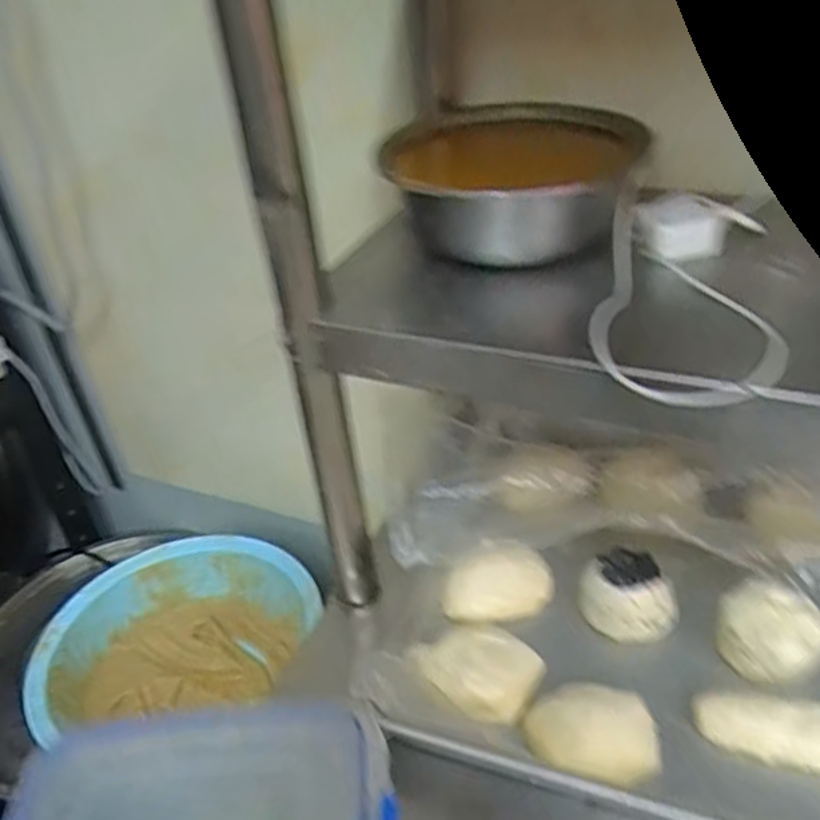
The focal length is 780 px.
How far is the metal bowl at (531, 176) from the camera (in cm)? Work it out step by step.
Edges: (377, 151), (648, 151)
Real size ≈ 21.4 cm
Size in pixels = 648 − 377 = 271 px
Distance from the camera = focal length × real size / size in pixels = 780 × 21.4 / 271 = 61.6 cm
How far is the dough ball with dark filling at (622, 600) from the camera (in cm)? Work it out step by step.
Edges: (578, 600), (677, 601)
Real size ≈ 8.2 cm
Size in pixels = √((677 − 578)² + (601 − 600)²) = 99 px
Distance from the camera = focal length × real size / size in pixels = 780 × 8.2 / 99 = 64.6 cm
